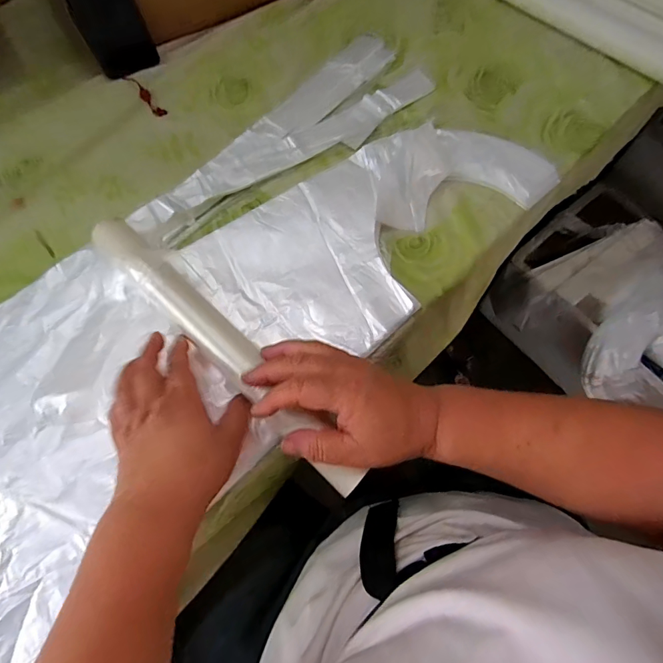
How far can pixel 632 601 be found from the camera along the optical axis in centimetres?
20.6

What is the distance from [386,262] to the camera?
0.466m

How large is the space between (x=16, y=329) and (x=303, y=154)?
1.225 ft

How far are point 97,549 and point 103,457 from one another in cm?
12.2

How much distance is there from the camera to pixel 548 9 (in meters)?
0.586

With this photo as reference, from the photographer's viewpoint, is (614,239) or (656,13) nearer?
(656,13)

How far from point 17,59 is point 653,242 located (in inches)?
46.96

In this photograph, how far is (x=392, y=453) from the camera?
12.58 inches

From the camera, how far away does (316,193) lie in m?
0.476

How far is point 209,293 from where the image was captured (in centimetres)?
44.1

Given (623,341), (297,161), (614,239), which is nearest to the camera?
(297,161)

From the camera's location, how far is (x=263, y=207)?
47.6 cm

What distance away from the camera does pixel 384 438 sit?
317 millimetres

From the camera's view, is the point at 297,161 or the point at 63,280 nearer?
the point at 63,280

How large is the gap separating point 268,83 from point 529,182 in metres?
0.370

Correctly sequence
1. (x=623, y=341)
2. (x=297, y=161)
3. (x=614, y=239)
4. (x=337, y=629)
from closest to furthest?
(x=337, y=629), (x=297, y=161), (x=623, y=341), (x=614, y=239)

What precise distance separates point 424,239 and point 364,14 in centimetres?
39.2

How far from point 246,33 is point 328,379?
0.559m

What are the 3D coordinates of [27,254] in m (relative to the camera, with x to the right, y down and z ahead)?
(-0.349, -0.090, 0.478)

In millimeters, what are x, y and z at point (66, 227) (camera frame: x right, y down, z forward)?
(-313, -124, 489)

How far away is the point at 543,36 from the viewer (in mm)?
582

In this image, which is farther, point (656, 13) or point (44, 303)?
point (656, 13)

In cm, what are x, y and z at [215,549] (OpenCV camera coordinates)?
(-12.4, 23.3, 46.0)
